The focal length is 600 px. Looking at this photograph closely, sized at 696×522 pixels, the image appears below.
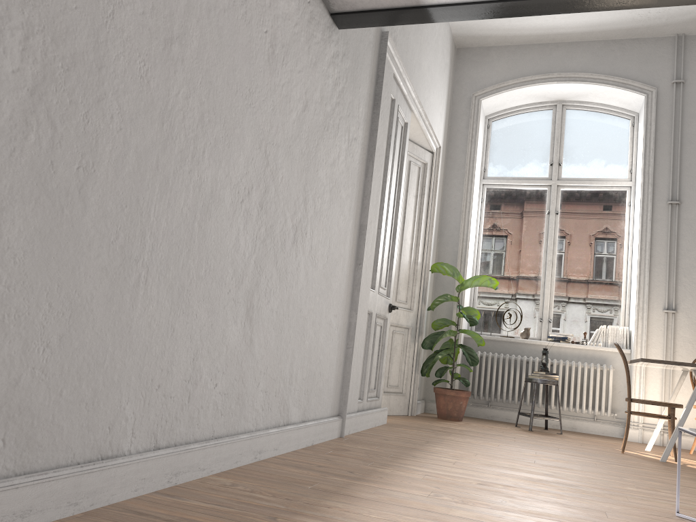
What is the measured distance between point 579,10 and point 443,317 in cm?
427

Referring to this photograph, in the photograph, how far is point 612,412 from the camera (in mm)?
6488

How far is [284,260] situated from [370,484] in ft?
3.80

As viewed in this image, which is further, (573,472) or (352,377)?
(352,377)

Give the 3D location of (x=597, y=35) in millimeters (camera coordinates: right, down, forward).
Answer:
(2839, -2627, 6869)

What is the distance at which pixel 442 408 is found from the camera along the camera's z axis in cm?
619

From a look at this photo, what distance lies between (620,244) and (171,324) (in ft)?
20.1

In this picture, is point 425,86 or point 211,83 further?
point 425,86

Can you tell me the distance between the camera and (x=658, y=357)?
20.3ft

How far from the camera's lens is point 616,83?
680 cm

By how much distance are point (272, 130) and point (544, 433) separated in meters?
4.48

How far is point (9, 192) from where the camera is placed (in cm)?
151

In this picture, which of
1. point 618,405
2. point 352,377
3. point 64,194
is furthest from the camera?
point 618,405

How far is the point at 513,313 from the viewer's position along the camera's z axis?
7.21 metres

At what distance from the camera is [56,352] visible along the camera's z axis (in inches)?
66.6

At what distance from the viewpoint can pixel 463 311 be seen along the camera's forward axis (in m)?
6.76

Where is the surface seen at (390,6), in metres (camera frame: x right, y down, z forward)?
(0.23, -1.43, 3.32)

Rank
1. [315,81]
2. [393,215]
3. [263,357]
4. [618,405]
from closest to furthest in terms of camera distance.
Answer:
[263,357] < [315,81] < [393,215] < [618,405]

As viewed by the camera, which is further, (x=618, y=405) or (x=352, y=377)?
(x=618, y=405)

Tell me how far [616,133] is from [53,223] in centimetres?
700

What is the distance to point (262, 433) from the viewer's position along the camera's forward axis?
2902mm

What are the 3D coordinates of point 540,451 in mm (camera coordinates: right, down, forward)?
(1430, 1377, 4474)

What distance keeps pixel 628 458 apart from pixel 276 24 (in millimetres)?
4070
